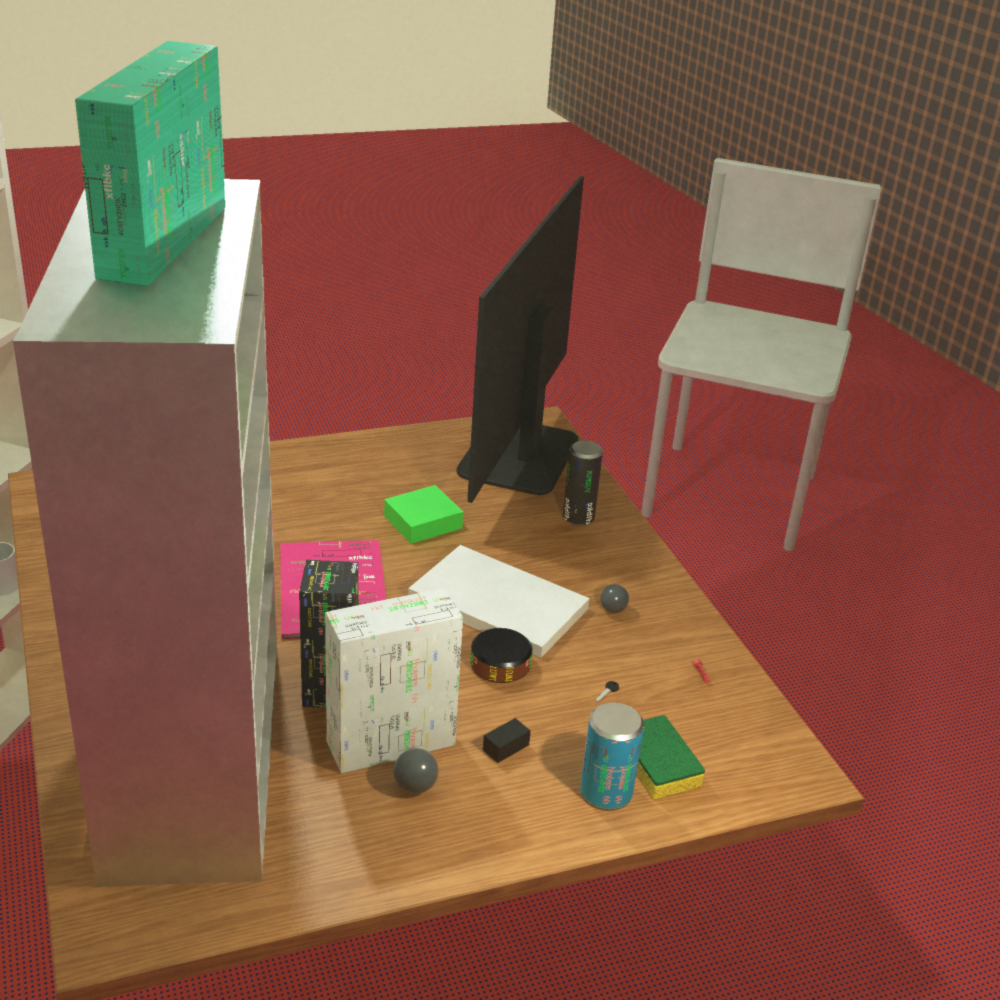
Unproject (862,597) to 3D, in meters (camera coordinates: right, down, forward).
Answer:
(0.895, 0.241, 3.267)

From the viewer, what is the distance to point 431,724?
5.467ft

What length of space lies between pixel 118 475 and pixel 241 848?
496 mm

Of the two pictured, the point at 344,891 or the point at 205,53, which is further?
the point at 344,891

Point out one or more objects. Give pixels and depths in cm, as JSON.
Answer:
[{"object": "ball", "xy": [614, 598], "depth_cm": 193.2}]

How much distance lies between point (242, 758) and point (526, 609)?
24.35 inches

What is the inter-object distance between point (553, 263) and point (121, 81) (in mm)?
1134

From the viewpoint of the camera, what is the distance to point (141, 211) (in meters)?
1.181

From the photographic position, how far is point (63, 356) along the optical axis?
112.5 centimetres

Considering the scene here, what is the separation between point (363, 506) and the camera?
215.6 centimetres

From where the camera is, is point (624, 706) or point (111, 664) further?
point (624, 706)

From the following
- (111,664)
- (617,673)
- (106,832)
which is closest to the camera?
(111,664)

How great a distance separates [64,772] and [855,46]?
12.766ft

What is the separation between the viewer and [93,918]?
56.82 inches

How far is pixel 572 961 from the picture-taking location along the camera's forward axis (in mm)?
2308

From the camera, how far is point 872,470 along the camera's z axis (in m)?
3.788

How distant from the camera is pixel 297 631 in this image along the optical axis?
1.863 m

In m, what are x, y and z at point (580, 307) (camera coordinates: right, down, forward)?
(0.280, -0.669, 4.599)
